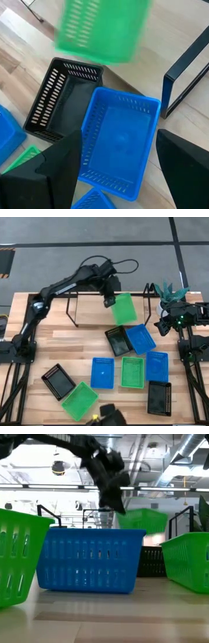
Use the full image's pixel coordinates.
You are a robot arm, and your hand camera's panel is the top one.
Along the gripper's pointing direction, the blue basket at <117, 139> lies ahead of the fingertips by 208 mm.
In my own camera frame, to point at the blue basket at <117, 139> I have to go down.
For the fingers to line up with the black basket at <67, 99>, the hand should shift 87 mm to the left.
Ignoring sideways offset, the black basket at <67, 99> is ahead of the fingertips along the approach axis by 288 mm.
